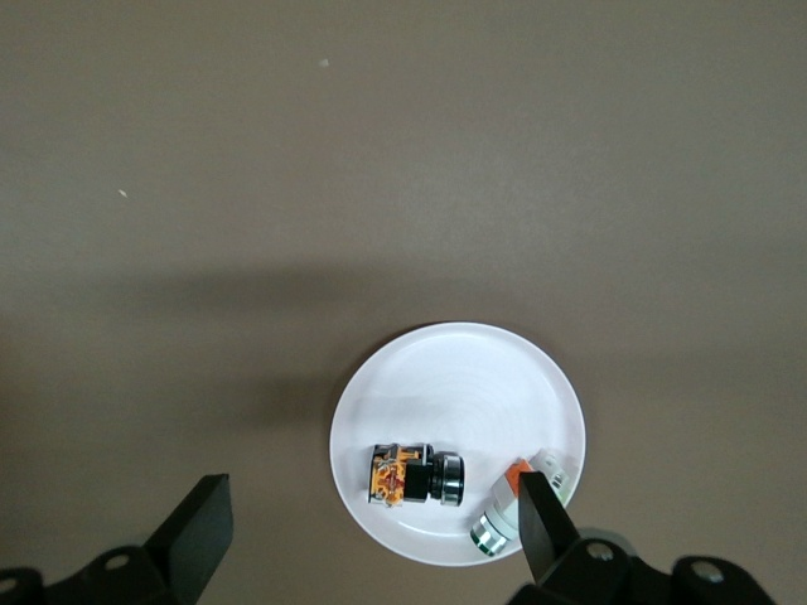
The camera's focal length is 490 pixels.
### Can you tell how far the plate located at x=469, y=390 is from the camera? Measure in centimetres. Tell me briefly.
The camera depth at the plate is 36 centimetres.

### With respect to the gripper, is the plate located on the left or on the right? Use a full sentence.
Compared with the jaws, the plate is off to the right.

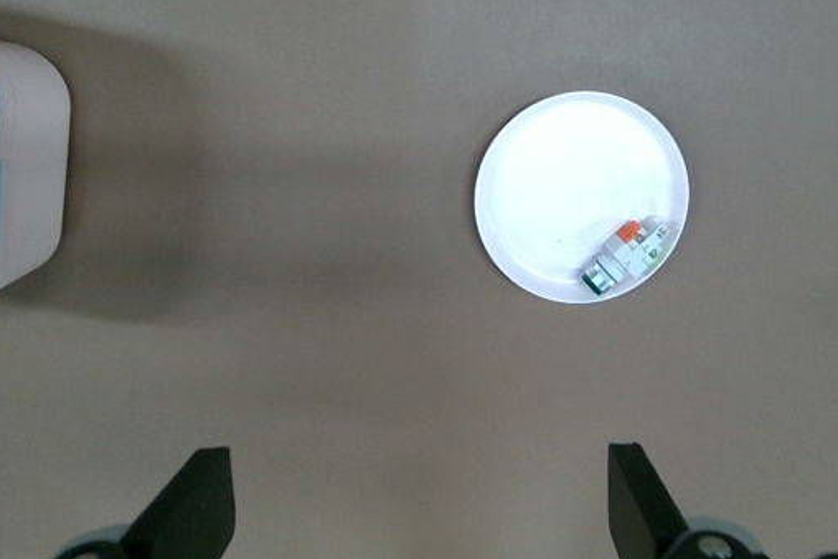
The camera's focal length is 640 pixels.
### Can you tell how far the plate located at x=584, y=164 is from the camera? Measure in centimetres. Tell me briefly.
The camera depth at the plate is 55 centimetres.

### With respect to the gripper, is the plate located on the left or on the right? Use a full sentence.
Compared with the jaws, the plate is off to the right.

